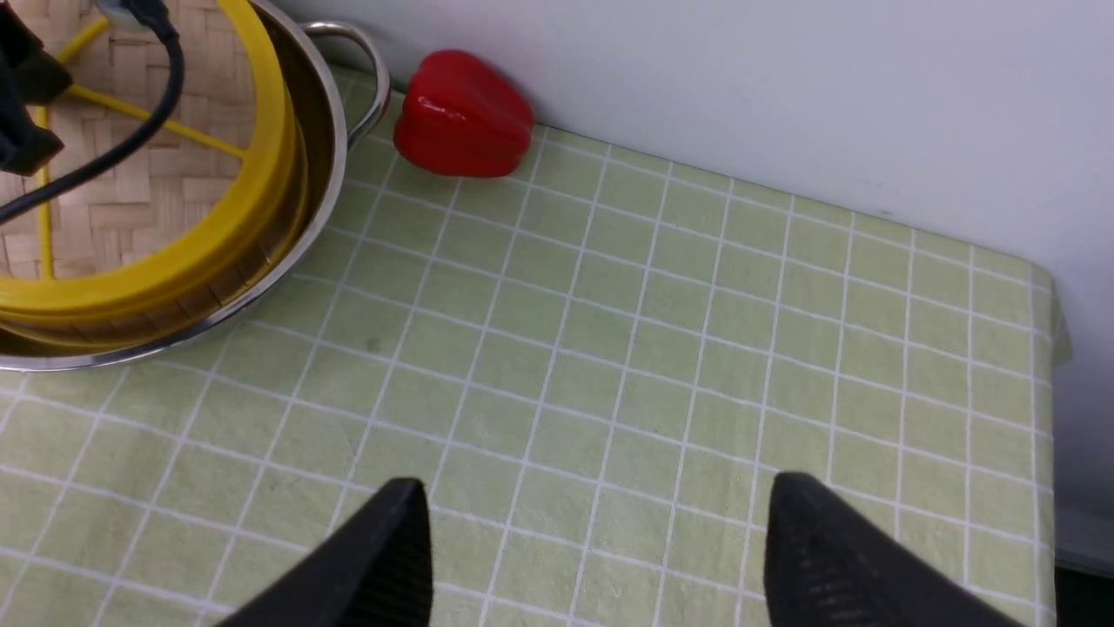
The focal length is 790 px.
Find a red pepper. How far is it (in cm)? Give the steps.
Pixel: (465, 112)
Endpoints: (404, 97), (531, 139)
Size in the image = sqrt((531 - 404)^2 + (139 - 97)^2) = 134 px
True size ≈ 8.7 cm
Depth = focal length * true size / size in the image = 790 * 8.7 / 134 = 51.3 cm
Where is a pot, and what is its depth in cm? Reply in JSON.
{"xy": [334, 158], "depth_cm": 46.4}
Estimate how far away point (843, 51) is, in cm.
47.1
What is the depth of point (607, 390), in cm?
51.4
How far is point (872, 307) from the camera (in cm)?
57.4
